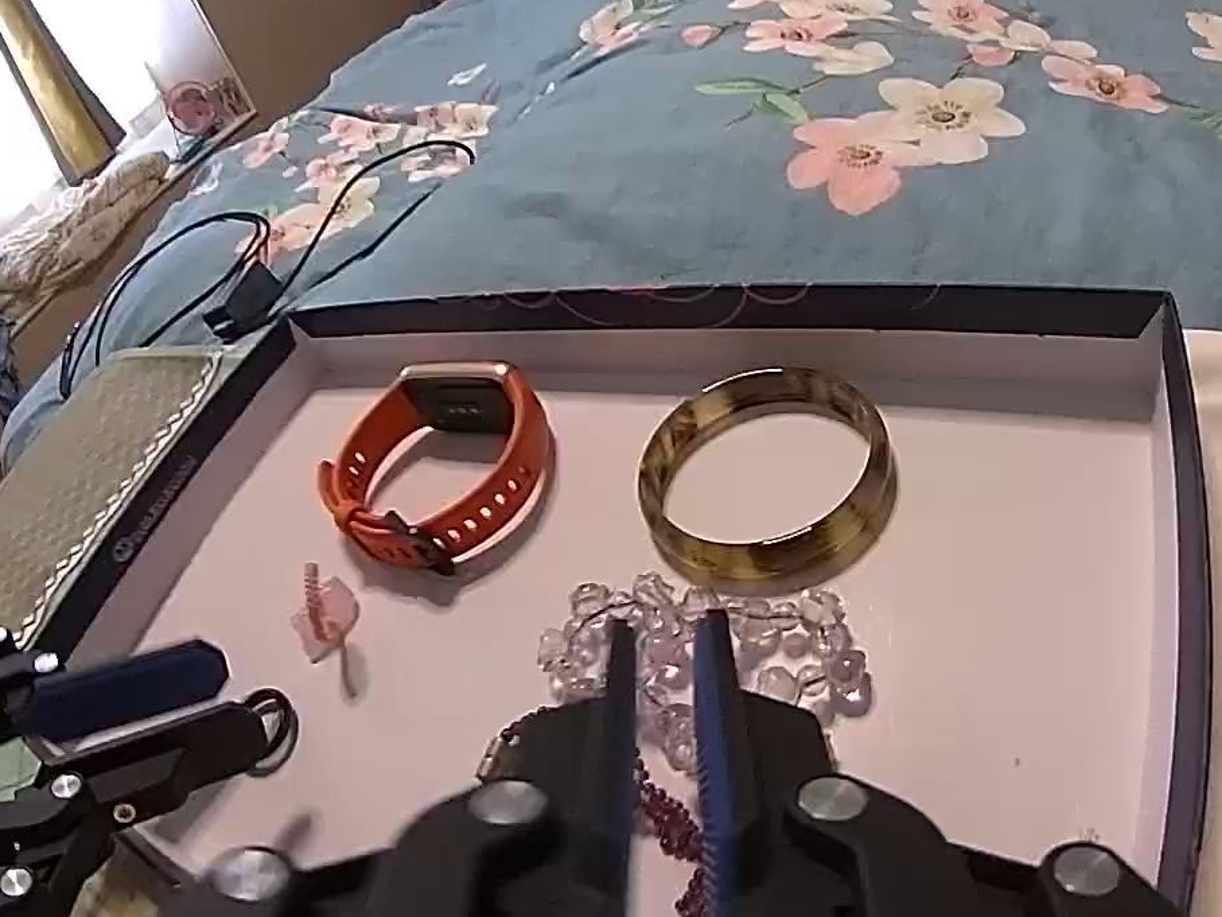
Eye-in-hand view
Q1. After spinning the image half a turn, is the tray at (1031, 593) on the left-hand side?
A1. Yes.

Q2. Would the tray at (1031, 593) mostly fit inside a crop of the image's left half?
A2. No.

